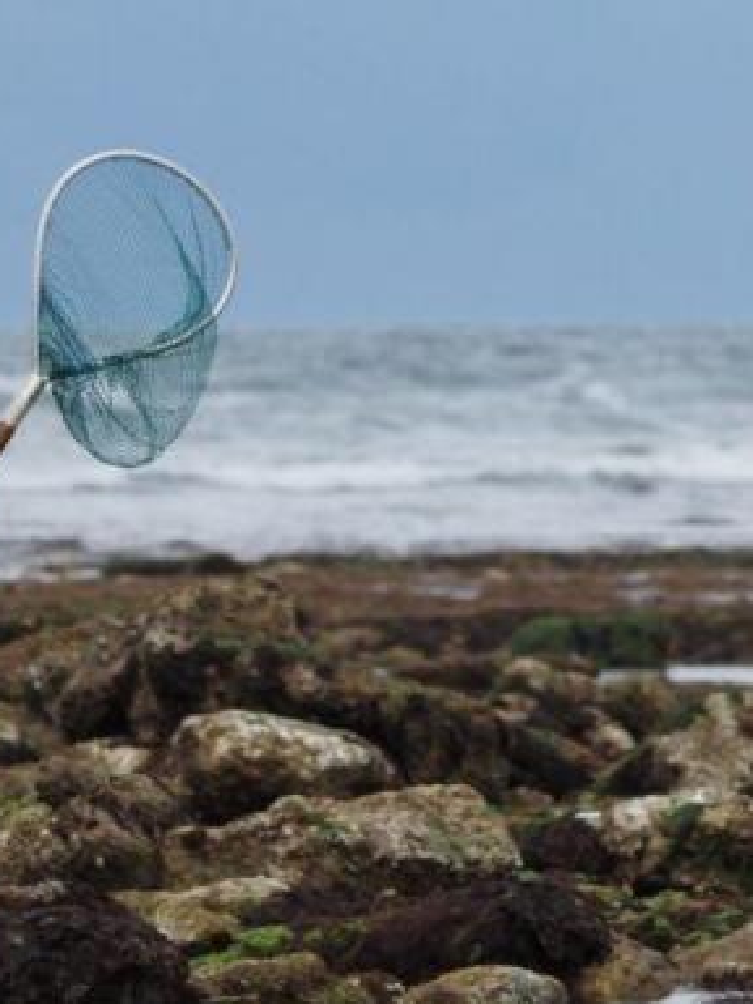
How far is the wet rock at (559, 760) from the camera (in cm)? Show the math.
Edges: (504, 726), (601, 768)
Real size ~ 39.3 cm
Size in the image = sqrt((601 - 504)**2 + (768 - 726)**2) = 106 px
Focal length ~ 7370 px
Distance from the camera = focal length * real size / size in the image = 7370 * 39.3 / 106 = 2732.5 cm
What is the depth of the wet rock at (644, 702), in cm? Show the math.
Edges: (602, 705), (689, 706)
Real size ~ 37.5 cm
Size in the image = sqrt((689 - 602)**2 + (706 - 705)**2) = 87 px
Distance from the camera = focal length * real size / size in the image = 7370 * 37.5 / 87 = 3176.7 cm
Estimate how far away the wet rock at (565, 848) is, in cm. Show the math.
Edges: (513, 834), (609, 845)
Real size ~ 29.2 cm
Size in the image = sqrt((609 - 513)**2 + (845 - 834)**2) = 97 px
Distance from the camera = focal length * real size / size in the image = 7370 * 29.2 / 97 = 2218.6 cm
